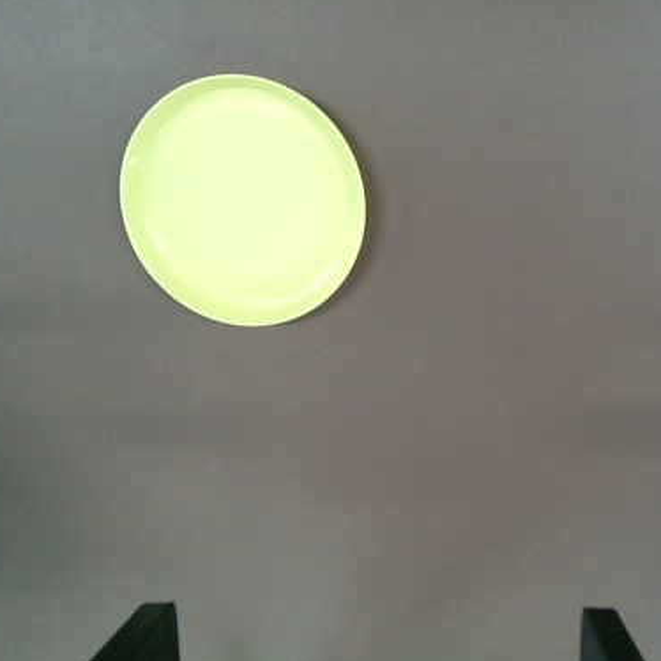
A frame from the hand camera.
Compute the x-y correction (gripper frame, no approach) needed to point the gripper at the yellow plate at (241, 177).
Left 132 millimeters / up 169 millimeters
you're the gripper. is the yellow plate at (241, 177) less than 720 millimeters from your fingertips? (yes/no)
Yes
